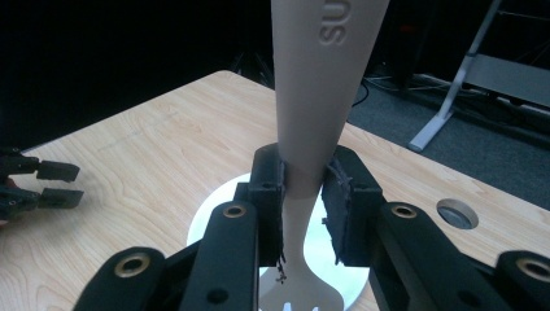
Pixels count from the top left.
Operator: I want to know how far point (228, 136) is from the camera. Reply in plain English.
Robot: It's 48.3 cm away.
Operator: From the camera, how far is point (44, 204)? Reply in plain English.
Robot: I'd estimate 31.9 cm.
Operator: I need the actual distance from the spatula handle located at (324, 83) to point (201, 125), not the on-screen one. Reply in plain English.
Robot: ~46.7 cm
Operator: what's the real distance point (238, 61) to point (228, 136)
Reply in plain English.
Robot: I get 115.3 cm.
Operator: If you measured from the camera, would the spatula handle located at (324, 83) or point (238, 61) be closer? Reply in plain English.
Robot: The spatula handle located at (324, 83).
